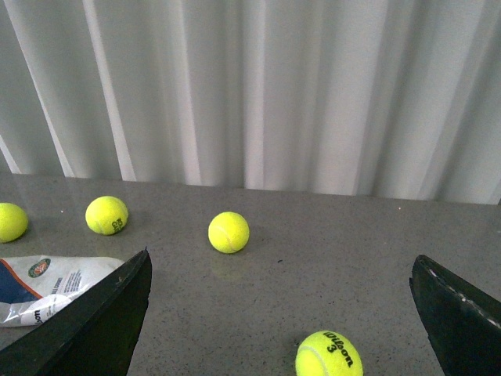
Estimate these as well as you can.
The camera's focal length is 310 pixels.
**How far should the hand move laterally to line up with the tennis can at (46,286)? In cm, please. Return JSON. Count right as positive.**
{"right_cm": -26.5}

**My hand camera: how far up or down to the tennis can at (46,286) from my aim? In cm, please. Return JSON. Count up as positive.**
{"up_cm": -22.7}

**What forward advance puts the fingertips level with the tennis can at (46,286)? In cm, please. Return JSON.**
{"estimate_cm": 19.9}

